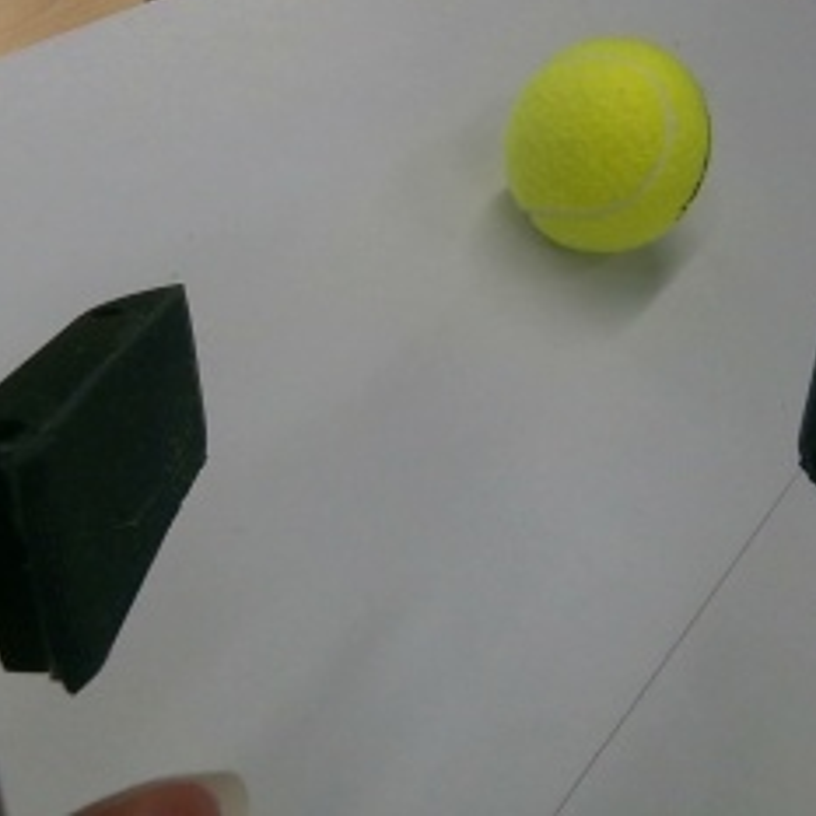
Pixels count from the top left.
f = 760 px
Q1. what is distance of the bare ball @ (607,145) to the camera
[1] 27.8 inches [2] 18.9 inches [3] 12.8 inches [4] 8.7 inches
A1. [4] 8.7 inches

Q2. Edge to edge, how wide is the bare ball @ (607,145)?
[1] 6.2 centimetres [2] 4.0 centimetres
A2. [1] 6.2 centimetres

